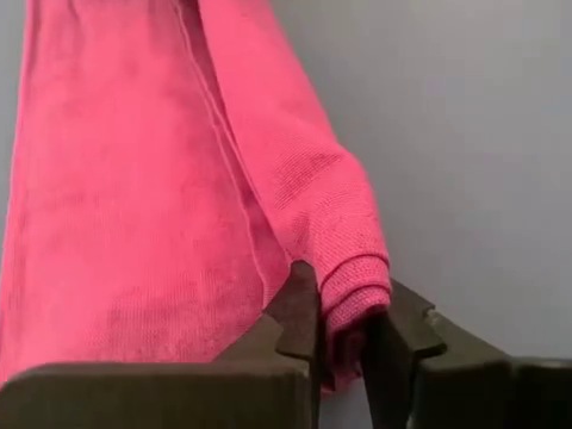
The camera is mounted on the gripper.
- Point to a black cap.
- There isn't a black cap in this view.
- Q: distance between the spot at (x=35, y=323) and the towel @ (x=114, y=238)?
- ~3.5 cm
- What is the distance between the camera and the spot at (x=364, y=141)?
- ~15.1 cm
